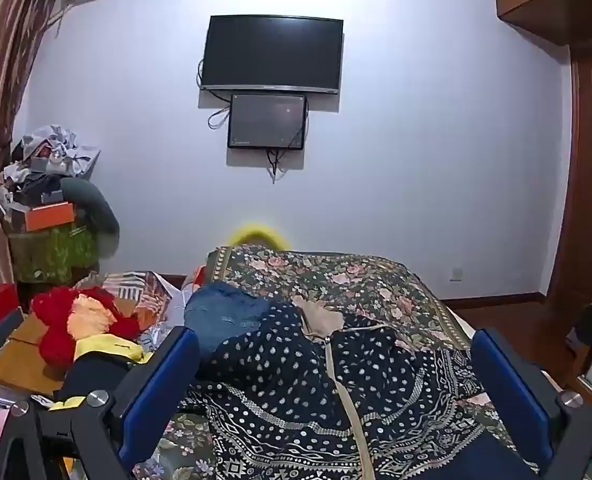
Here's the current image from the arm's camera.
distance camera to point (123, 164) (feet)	5
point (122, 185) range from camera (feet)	5
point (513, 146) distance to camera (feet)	6
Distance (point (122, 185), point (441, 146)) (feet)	6
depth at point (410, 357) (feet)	2
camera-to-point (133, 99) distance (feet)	5
